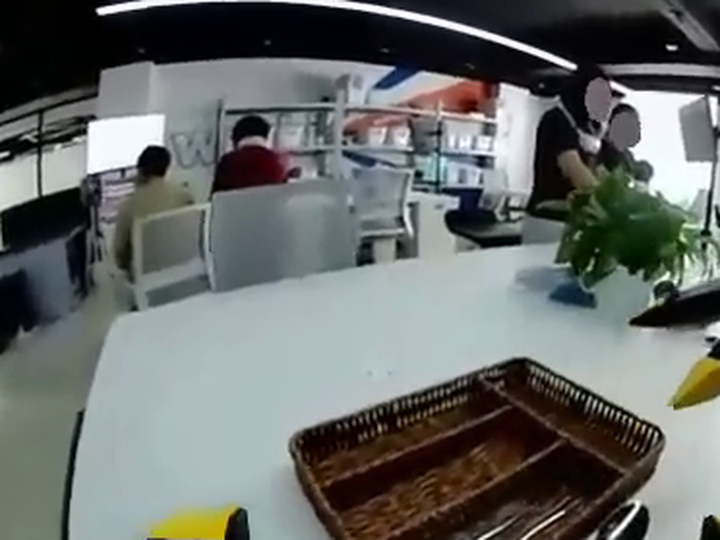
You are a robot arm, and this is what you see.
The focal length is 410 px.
What's the depth of the point at (175, 248) in this frame?
1.98 metres
Find the difference in distance from the camera, the point at (438, 107) versus the point at (465, 215).
3.67 metres
what is distance of the point at (246, 150) to the camera
2.18 metres
